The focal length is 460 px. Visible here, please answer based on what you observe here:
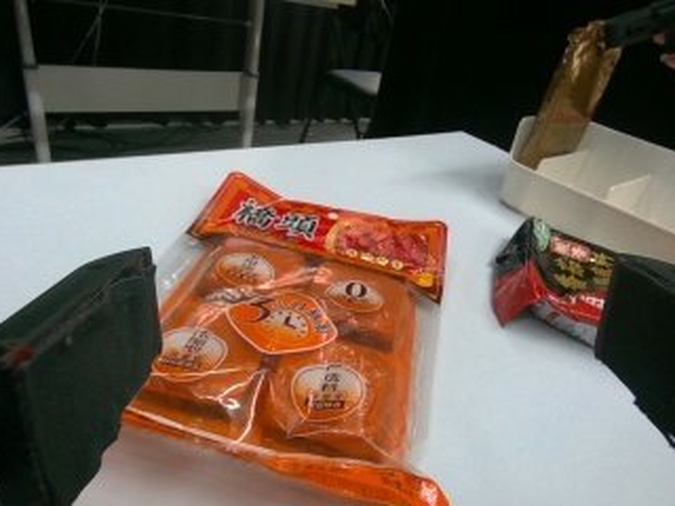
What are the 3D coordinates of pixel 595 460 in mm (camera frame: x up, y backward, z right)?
(-107, -234, 133)

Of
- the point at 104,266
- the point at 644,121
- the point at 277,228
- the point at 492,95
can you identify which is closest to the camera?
the point at 104,266

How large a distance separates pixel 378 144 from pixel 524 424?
0.443 meters

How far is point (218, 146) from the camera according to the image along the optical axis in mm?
2096

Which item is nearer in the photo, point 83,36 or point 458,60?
point 458,60

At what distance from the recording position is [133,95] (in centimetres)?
162.3

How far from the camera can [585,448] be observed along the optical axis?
24.0cm

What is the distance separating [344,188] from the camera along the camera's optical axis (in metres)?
0.467

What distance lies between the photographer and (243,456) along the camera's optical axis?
0.185 meters

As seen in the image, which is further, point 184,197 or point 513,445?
point 184,197

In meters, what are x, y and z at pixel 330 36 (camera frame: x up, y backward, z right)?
(1.162, -2.456, -0.040)

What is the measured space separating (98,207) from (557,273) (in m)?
0.364

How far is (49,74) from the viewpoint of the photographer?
143.5 cm

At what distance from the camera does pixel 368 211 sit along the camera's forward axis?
1.421 feet

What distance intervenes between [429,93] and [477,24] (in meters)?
0.268

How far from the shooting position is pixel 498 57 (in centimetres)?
126.4
